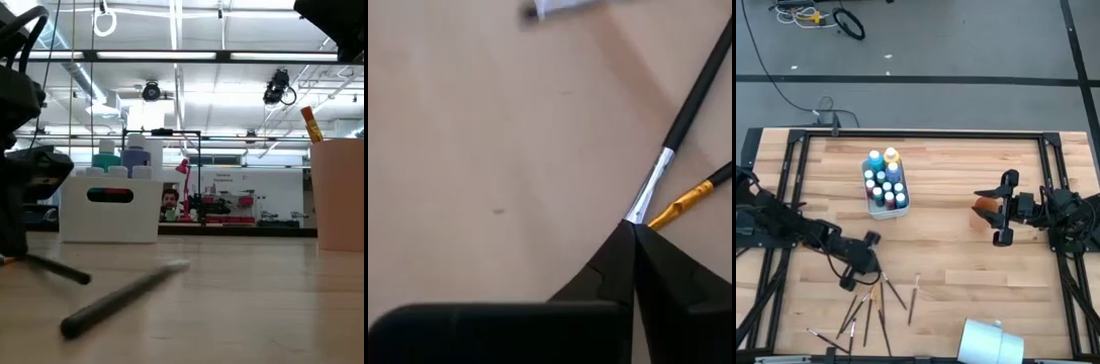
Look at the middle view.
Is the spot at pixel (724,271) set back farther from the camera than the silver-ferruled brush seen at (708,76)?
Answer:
No.
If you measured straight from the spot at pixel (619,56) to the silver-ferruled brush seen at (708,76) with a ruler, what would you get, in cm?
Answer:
3.7 centimeters.
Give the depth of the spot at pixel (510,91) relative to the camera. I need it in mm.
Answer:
139 millimeters.
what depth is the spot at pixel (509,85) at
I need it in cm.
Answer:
14.0 centimeters.
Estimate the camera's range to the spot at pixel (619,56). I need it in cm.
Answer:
13.3 centimeters.
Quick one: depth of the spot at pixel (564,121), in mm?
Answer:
128 millimeters.
